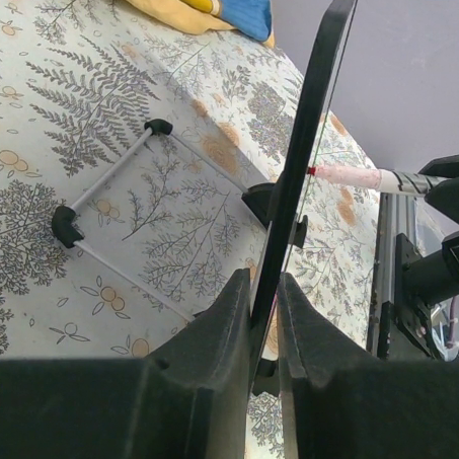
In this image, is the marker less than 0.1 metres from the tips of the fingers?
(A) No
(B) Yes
(B)
